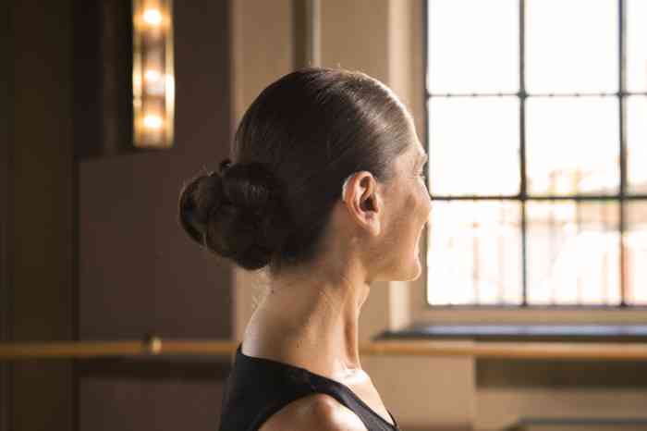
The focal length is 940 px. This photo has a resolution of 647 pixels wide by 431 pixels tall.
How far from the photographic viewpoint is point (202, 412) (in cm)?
387

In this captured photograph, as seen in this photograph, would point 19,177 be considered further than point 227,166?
Yes

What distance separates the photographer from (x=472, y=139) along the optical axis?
407 centimetres

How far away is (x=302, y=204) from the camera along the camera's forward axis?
0.88m

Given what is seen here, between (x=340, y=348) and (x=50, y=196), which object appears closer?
(x=340, y=348)

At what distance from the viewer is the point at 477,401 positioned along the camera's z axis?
3.84 meters

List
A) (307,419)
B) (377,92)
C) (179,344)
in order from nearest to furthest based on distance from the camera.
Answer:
(307,419) → (377,92) → (179,344)

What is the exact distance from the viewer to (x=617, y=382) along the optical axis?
12.4 ft

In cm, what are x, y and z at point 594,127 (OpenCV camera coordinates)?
(115, -37, 399)

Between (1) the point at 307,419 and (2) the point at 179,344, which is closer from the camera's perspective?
(1) the point at 307,419

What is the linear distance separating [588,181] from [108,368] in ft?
7.11

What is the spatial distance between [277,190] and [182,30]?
10.1ft

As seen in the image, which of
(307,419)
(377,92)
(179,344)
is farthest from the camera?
(179,344)

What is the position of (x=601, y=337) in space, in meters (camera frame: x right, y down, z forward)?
(1.09, 0.48, 3.68)

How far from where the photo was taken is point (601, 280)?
398 cm

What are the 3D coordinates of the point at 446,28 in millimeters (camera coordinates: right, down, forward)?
(535, -811, 4086)

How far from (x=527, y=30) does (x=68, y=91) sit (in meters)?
1.95

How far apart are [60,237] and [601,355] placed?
7.26 feet

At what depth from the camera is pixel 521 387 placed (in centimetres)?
382

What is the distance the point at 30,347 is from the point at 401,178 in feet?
10.1

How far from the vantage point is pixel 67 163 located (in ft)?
12.9

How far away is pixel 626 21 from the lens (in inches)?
157

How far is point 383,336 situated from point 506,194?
0.83m
